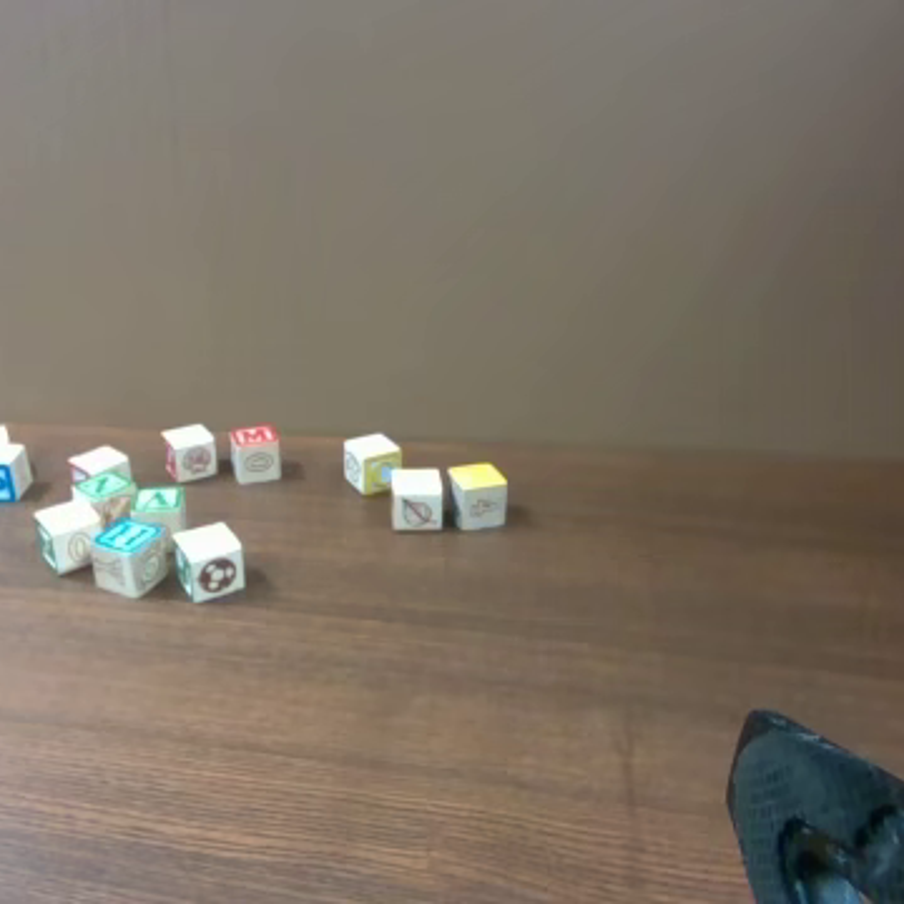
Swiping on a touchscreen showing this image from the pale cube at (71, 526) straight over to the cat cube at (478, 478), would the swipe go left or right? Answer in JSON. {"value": "right"}
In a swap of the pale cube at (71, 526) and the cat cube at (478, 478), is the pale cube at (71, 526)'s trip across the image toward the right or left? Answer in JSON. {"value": "right"}
